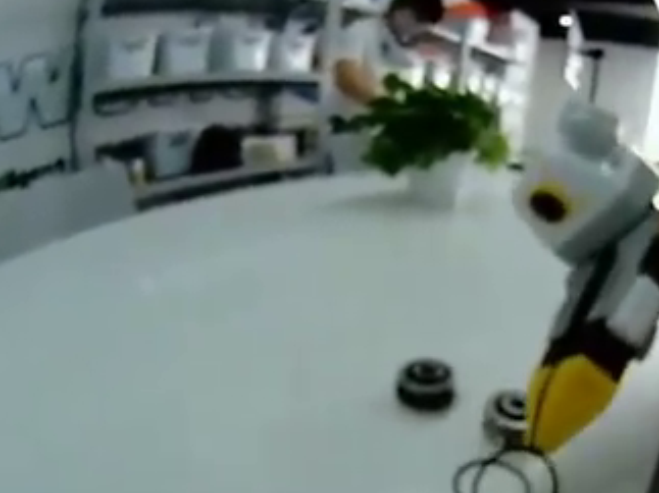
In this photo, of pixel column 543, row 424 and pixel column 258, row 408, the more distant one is pixel column 258, row 408.
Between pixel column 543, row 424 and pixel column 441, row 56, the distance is 154.5 inches.
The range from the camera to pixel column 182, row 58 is 78.3 inches.
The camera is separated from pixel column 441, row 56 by 140.0 inches.
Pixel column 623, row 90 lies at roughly 161.8 inches from the camera.
